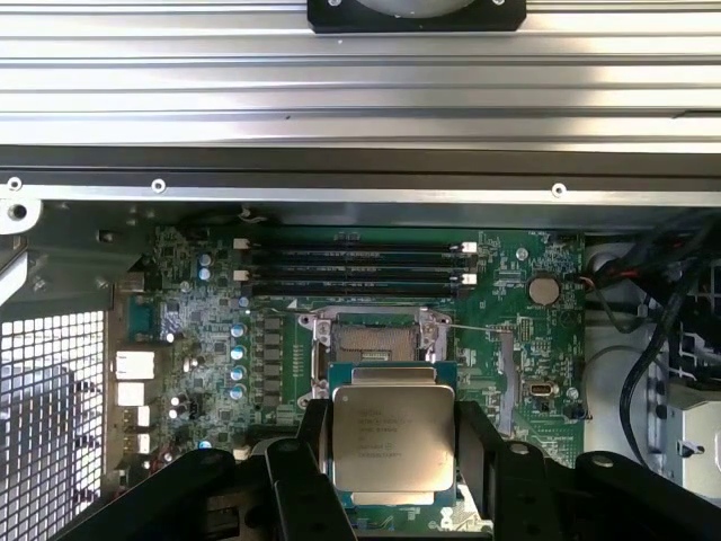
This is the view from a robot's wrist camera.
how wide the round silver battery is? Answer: approximately 22 mm
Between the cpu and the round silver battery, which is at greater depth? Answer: the round silver battery
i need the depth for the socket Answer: approximately 298 mm
